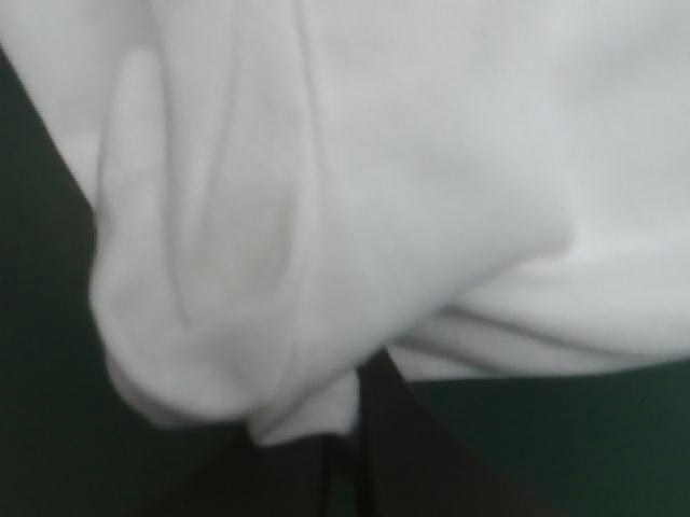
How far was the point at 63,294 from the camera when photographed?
0.120 meters

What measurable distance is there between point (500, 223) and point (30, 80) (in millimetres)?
95

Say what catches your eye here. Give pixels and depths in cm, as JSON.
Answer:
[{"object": "T-shirt", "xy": [356, 194], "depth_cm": 9.8}]

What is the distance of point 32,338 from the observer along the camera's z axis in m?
0.124

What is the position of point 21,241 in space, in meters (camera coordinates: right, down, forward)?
(-0.069, 0.002, 0.116)

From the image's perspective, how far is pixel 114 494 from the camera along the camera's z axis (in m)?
0.137

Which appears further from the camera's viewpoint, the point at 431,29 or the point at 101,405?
the point at 101,405

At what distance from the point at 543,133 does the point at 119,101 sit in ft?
0.270

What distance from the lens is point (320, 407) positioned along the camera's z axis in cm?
8.6

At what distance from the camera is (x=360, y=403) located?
0.088 metres

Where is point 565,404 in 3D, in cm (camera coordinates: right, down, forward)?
(5.2, 4.0, 12.5)

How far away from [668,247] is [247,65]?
93 mm

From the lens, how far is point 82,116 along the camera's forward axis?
106 mm

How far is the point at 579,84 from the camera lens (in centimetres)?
10.4

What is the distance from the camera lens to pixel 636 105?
0.106 metres

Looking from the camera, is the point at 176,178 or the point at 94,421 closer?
the point at 176,178

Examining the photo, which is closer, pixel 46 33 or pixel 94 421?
pixel 46 33

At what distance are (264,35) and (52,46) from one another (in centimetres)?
4.1
